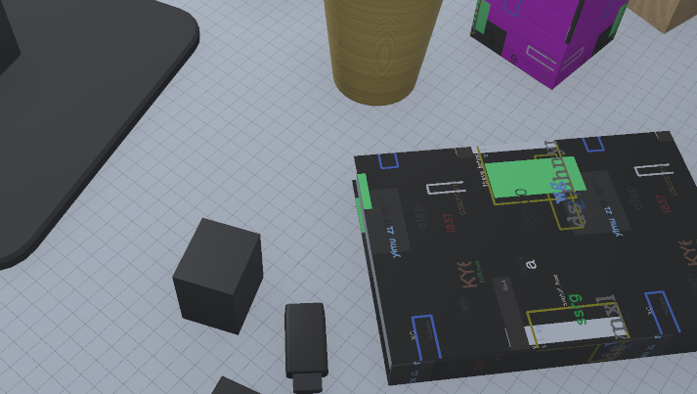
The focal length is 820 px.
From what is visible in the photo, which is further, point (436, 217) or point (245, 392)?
point (436, 217)

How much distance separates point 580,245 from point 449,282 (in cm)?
7.4

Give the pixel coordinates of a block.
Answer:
(219,276)

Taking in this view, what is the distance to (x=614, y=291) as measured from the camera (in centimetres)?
41.2

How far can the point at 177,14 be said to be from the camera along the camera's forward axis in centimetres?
54.0

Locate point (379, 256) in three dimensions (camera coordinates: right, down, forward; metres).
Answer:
(0.016, 0.030, 0.418)

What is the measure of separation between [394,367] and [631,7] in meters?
0.34

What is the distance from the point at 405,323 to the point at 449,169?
0.10 meters

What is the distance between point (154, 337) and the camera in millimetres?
411

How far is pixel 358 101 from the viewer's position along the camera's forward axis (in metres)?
0.51

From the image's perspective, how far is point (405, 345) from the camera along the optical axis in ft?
1.28

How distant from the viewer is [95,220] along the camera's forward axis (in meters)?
0.45

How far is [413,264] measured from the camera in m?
0.42

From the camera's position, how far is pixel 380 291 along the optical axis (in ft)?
1.33

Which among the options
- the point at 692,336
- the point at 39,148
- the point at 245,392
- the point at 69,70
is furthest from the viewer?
the point at 69,70

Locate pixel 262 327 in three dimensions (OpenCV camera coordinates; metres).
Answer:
(-0.044, 0.066, 0.417)

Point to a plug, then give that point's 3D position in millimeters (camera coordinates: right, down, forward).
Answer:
[306, 346], at (-21, 74, 403)

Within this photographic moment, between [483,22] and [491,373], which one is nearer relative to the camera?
[491,373]

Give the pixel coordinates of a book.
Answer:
(544, 257)

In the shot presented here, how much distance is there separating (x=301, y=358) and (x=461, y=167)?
0.14 metres
